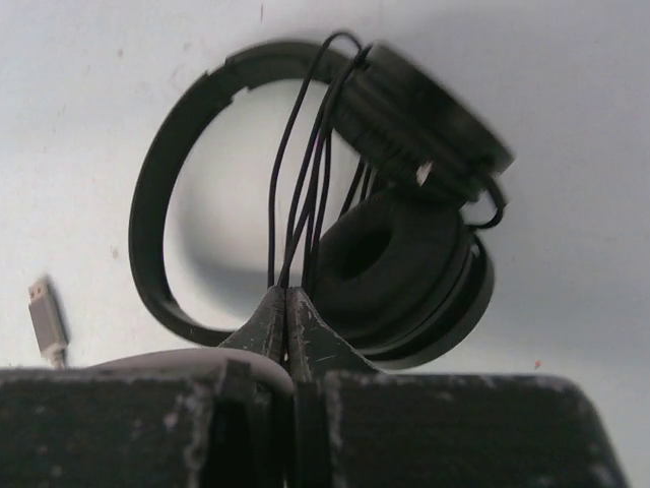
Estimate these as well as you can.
Give me the range from the camera to the small black headphones at pixel x=391, y=264. [centimetres] Format: JSON Answer: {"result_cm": 14.7}
Give me the depth of the spot at x=551, y=160. [centimetres] Format: JSON Answer: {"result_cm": 19.0}
Is the spot at x=12, y=170 more in the foreground than the spot at x=440, y=353? Format: JSON Answer: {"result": false}
Determine whether the spot at x=642, y=382 is located at a distance greater than 7 centimeters from the camera. Format: JSON Answer: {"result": true}
